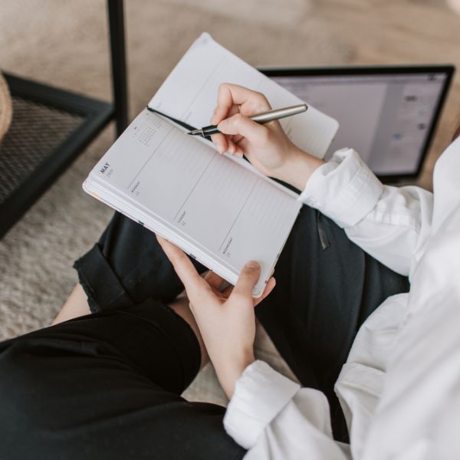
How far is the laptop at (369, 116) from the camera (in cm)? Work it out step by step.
Edges: (261, 71), (455, 68)
Actual size ≈ 37.3 cm
Size in the image = √((455 − 261)² + (71 − 68)²) = 194 px
Focal length ≈ 510 px
Depth = focal length × actual size / size in the image = 510 × 37.3 / 194 = 98.1 cm
